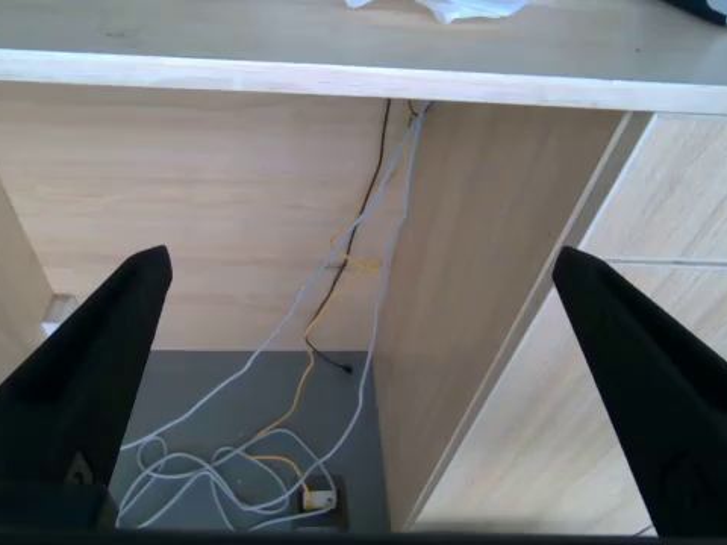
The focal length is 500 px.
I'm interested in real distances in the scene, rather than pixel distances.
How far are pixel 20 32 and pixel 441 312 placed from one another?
57.4 centimetres

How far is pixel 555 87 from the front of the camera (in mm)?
292

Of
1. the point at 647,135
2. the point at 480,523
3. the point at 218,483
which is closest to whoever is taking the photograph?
the point at 647,135

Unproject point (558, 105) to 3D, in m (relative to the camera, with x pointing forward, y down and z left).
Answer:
(0.297, -0.096, -0.111)

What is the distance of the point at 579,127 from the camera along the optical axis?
1.327 ft

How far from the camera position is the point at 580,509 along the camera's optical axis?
2.736ft

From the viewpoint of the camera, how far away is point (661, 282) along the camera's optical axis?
0.433m

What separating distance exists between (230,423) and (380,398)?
0.346 m

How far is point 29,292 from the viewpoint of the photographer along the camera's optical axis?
0.965m

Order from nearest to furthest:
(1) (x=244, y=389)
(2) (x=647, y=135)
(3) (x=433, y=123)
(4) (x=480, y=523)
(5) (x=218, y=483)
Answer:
(2) (x=647, y=135), (3) (x=433, y=123), (4) (x=480, y=523), (5) (x=218, y=483), (1) (x=244, y=389)

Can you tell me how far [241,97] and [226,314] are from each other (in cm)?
53.4

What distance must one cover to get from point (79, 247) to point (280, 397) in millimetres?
549

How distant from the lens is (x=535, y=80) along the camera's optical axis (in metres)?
0.289

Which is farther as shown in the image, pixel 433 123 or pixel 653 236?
pixel 433 123

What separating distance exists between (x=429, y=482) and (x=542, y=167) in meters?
0.521

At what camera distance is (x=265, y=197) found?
93.7 cm

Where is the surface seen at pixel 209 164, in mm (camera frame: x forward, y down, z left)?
(879, -191, 271)

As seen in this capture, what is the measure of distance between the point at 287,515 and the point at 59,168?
0.800 metres

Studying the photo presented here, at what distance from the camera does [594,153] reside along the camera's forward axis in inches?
14.92

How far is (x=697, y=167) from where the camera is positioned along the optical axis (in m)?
0.349

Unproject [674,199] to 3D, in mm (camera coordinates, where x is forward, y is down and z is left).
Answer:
(368, -51, -217)

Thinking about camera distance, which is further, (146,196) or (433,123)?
(146,196)

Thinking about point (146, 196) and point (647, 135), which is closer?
point (647, 135)
